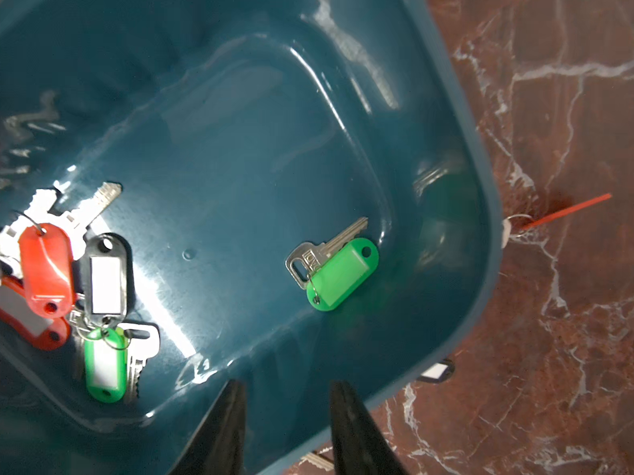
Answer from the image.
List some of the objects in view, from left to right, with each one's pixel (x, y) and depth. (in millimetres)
1. red key tag: [46, 254], 139 mm
2. silver key: [75, 318], 151 mm
3. black key tag: [104, 265], 144 mm
4. green key tag: [105, 360], 155 mm
5. silver key: [139, 350], 158 mm
6. silver key: [313, 257], 157 mm
7. green key tag: [345, 271], 156 mm

